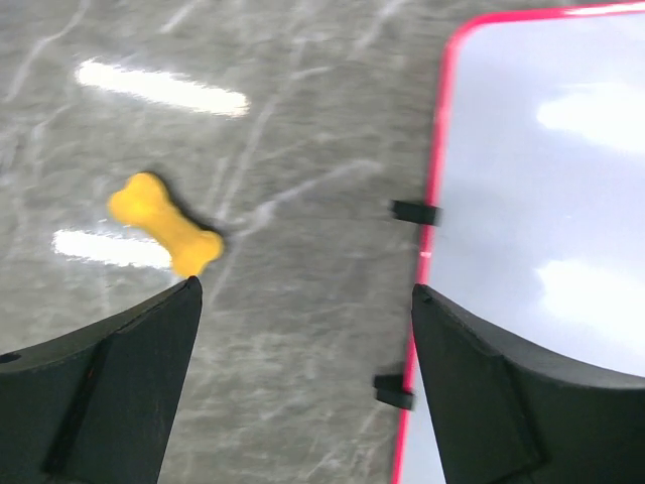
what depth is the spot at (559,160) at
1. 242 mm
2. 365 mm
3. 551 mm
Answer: 1
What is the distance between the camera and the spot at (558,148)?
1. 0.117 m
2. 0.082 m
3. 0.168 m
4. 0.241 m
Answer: 4
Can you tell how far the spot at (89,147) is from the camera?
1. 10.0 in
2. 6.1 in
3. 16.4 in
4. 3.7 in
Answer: 1
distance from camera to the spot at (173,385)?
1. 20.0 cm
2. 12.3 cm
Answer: 2
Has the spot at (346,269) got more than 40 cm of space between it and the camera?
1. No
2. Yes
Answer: 1
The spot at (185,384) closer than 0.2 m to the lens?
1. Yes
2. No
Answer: 2
